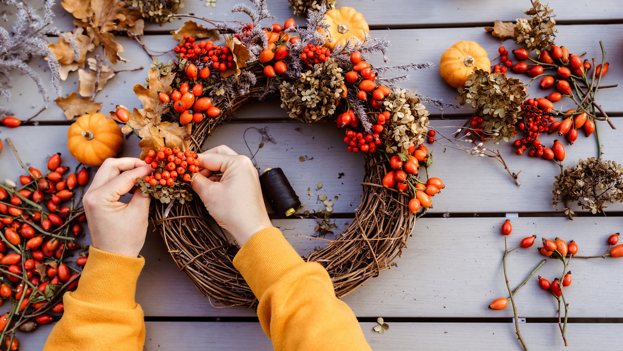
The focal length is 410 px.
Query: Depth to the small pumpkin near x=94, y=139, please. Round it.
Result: ~0.51 m
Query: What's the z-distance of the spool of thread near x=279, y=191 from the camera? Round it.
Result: ~0.50 m
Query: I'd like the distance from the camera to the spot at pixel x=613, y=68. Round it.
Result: ~0.55 m
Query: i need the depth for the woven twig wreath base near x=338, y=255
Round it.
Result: ~0.47 m
